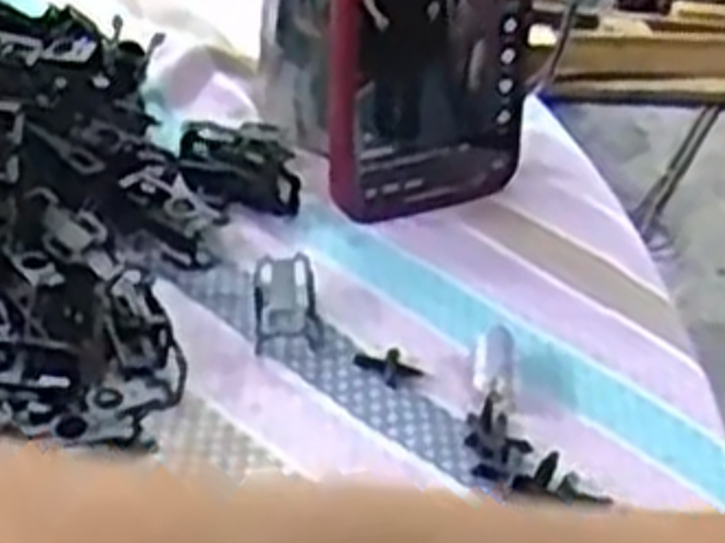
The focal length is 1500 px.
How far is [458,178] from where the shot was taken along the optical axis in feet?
1.81

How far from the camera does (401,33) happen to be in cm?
50.8

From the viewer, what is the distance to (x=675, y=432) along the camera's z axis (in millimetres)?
456

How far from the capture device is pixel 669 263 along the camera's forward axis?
2130mm

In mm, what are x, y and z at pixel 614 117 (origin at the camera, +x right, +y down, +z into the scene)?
(436, -268, 2588)

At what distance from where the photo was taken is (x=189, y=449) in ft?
1.39

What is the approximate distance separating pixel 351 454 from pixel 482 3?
0.18 m

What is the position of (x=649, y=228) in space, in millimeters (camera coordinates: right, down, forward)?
(429, -64, 2239)

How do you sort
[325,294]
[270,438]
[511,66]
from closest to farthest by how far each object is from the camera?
[270,438] → [325,294] → [511,66]

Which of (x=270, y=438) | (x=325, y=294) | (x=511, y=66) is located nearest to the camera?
(x=270, y=438)

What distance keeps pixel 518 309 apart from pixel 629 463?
0.08 meters

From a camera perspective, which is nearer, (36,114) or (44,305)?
(44,305)

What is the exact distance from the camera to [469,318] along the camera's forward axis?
49.3cm

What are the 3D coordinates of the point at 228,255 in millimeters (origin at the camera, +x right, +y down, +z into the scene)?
(-45, -6, 507)

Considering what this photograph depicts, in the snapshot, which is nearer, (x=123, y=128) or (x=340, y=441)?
(x=340, y=441)

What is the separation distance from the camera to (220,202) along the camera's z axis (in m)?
0.53

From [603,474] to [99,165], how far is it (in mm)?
195

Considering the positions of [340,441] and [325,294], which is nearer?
[340,441]

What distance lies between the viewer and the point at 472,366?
462 millimetres

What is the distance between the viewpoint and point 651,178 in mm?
2372

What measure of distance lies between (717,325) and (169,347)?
1.65 metres

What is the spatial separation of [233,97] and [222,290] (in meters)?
0.13

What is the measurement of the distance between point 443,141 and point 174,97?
115 mm
